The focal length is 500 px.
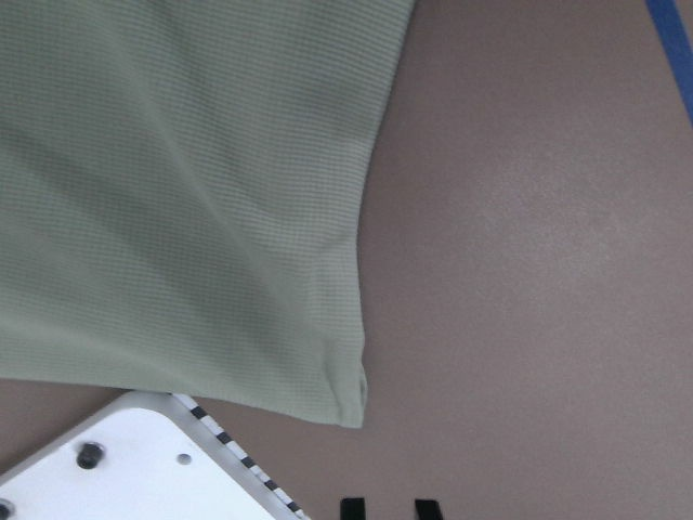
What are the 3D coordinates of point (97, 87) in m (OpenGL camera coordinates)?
(-0.097, 0.067, -0.195)

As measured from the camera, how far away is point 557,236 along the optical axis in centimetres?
23.2

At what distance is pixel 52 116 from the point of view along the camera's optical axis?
197 mm

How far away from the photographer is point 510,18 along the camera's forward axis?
193 mm

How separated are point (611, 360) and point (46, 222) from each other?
0.907 feet

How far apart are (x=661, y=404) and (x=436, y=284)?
0.152 meters

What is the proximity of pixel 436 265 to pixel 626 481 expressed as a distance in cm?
18.8

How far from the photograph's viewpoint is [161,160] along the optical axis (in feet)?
0.672

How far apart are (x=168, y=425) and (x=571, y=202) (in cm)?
22.2

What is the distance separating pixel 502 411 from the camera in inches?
10.57

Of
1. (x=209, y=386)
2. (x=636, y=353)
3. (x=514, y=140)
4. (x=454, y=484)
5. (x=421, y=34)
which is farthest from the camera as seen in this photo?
(x=454, y=484)

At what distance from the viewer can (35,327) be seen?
0.218 meters

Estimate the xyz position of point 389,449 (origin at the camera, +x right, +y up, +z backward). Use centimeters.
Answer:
(2.3, -10.4, -27.3)

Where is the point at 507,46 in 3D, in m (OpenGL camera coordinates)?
(0.062, 0.083, -0.196)

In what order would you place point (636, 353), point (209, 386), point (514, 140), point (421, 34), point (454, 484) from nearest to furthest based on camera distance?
point (421, 34) < point (514, 140) < point (209, 386) < point (636, 353) < point (454, 484)

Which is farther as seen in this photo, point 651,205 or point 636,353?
point 636,353

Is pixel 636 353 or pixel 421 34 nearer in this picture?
pixel 421 34

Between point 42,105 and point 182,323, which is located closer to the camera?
point 42,105

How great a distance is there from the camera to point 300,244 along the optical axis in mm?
215

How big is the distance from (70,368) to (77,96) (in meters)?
0.125

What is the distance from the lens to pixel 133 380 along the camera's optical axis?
0.241 m

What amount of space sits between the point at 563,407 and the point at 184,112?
9.41 inches

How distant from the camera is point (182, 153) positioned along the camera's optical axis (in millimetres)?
201
